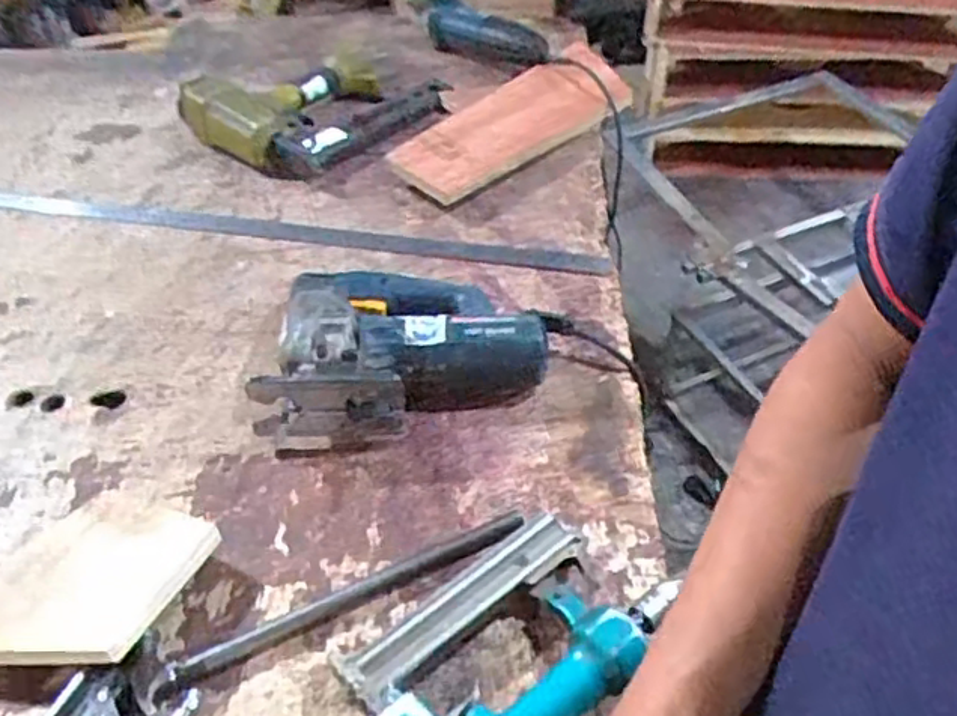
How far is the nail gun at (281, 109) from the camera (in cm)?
117.8
